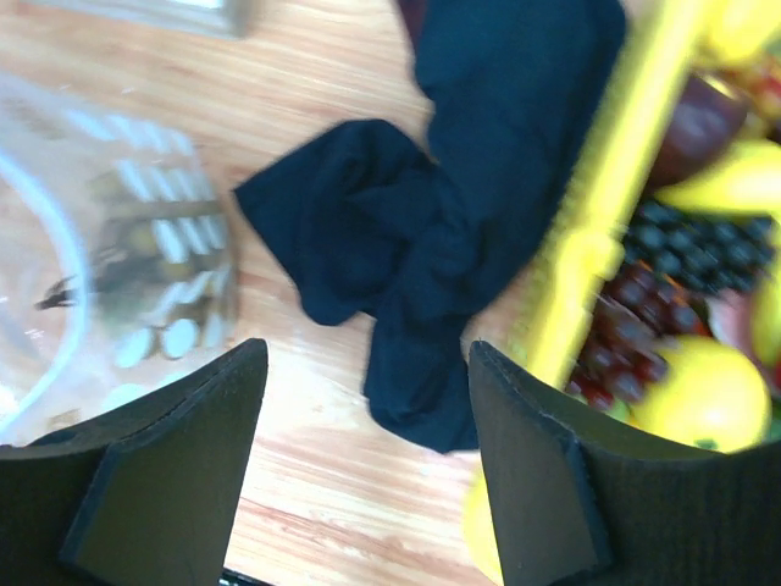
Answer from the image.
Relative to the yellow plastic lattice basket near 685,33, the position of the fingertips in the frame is lower.
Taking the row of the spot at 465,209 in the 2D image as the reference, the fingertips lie below it.
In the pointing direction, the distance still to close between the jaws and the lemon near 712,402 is 58mm.
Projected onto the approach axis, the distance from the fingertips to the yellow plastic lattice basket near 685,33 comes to 141mm.
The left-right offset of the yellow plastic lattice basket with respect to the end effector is 139mm to the right.
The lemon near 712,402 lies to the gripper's right.
